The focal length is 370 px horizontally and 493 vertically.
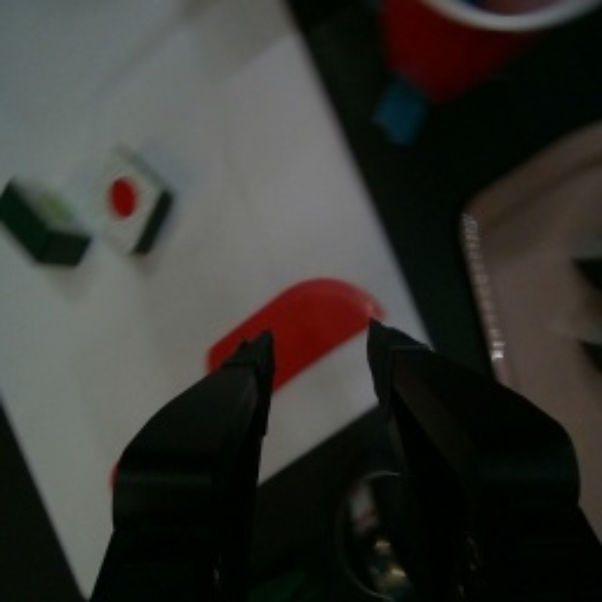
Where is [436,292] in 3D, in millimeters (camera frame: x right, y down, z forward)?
(82, -4, 227)

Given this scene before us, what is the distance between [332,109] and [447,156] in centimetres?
7.4

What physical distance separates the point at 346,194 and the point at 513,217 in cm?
10.3

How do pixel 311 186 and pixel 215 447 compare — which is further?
pixel 311 186

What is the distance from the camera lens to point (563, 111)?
218 millimetres

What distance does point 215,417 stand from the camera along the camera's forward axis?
0.278ft

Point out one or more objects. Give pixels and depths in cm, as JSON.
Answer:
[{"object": "knife", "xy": [295, 330], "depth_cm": 23.2}]

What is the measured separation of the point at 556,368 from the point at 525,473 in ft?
0.63

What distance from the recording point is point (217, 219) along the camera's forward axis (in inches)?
9.09

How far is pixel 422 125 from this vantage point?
222 millimetres

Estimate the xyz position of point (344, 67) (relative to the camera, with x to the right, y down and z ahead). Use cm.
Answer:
(2.5, -10.7, 22.3)

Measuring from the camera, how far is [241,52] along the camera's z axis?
0.729 ft

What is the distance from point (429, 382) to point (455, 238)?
0.15m

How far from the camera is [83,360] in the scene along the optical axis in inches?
9.52

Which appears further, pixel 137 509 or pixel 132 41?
pixel 132 41

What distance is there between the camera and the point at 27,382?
246 mm

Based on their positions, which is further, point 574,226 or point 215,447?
point 574,226

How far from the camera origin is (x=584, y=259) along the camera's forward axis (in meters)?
0.22
